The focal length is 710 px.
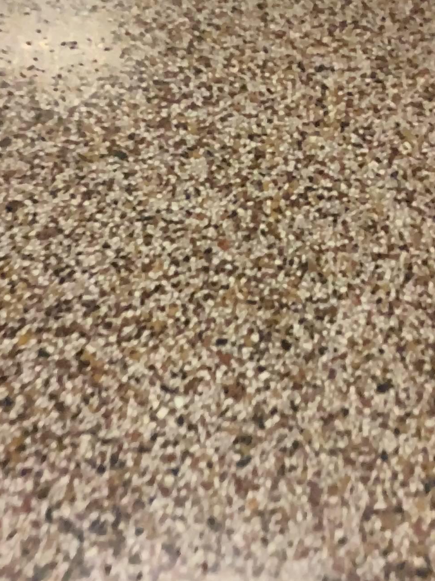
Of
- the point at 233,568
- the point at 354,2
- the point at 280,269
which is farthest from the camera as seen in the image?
the point at 354,2

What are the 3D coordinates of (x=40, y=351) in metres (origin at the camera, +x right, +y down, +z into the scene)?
(-0.31, 0.10, 1.25)

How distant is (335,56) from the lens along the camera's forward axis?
68.4 inches

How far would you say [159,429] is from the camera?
1190 millimetres

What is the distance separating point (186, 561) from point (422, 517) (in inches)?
14.9

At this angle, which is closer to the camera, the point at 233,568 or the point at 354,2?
the point at 233,568

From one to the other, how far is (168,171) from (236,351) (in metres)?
0.44

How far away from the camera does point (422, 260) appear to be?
1417 mm

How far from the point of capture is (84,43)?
1696 millimetres

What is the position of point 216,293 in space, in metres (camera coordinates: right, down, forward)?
(0.00, 0.01, 1.34)

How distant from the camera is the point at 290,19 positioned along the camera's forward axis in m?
1.81

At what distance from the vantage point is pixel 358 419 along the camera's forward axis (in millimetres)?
1224

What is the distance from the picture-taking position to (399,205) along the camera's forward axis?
4.90ft

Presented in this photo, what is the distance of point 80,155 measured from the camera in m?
1.50

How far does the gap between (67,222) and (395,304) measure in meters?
0.66

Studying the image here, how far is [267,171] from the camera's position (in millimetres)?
1516

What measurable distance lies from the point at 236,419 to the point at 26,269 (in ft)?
1.58

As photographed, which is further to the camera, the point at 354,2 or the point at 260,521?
the point at 354,2

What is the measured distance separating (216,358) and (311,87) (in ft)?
2.49

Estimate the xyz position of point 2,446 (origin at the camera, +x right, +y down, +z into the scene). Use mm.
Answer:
(-340, 246, 1154)

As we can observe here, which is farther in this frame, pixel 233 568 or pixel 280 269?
pixel 280 269

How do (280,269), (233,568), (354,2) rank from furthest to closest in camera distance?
(354,2)
(280,269)
(233,568)

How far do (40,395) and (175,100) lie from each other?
0.76 metres
